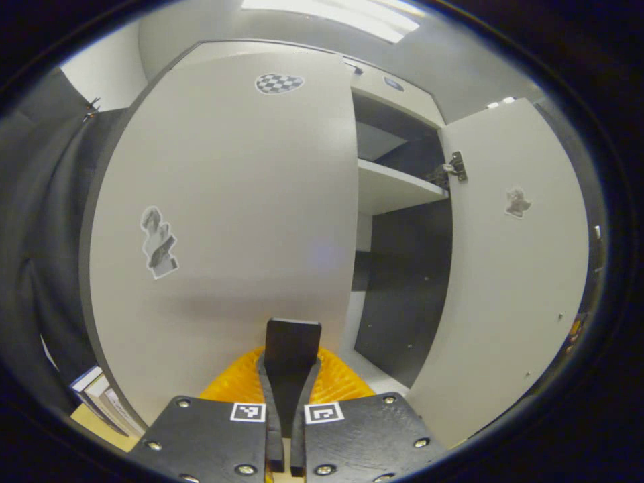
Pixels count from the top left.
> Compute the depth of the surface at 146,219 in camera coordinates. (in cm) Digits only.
13
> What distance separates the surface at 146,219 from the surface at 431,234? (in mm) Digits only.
400
